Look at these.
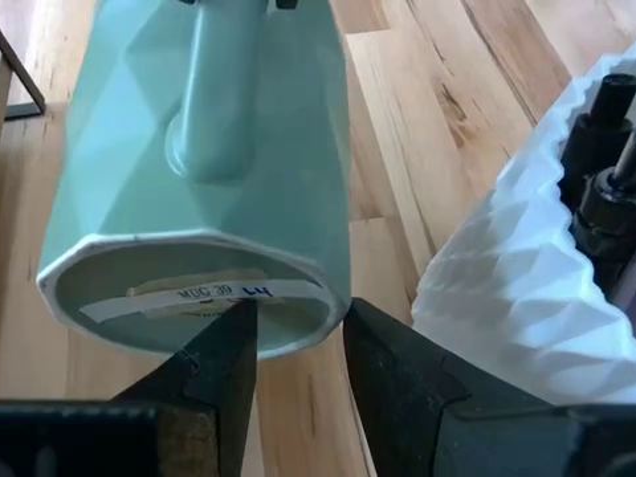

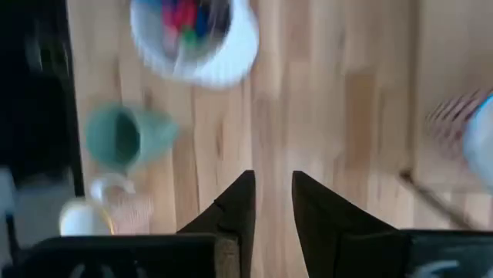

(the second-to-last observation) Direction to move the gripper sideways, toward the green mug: left.
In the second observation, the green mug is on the left.
